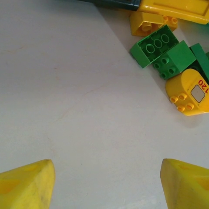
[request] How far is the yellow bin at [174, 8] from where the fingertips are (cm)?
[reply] about 23.2 cm
